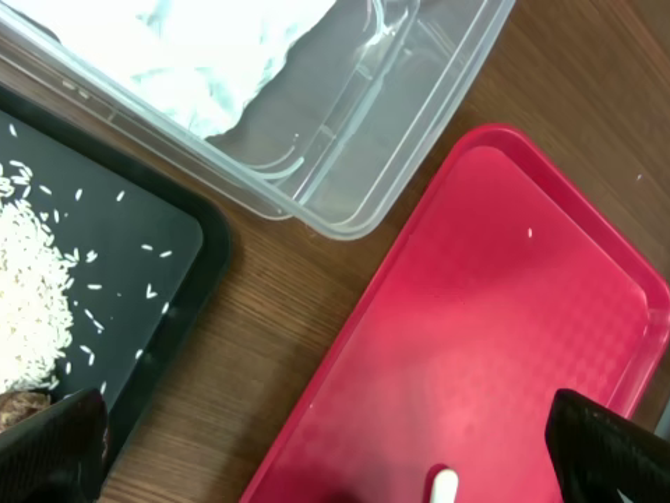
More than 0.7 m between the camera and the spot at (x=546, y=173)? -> no
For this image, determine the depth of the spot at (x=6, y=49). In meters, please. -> 0.222 m
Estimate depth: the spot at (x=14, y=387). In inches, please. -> 9.2 in
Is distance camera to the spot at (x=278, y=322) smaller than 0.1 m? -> no
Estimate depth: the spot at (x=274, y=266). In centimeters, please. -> 28.8 cm
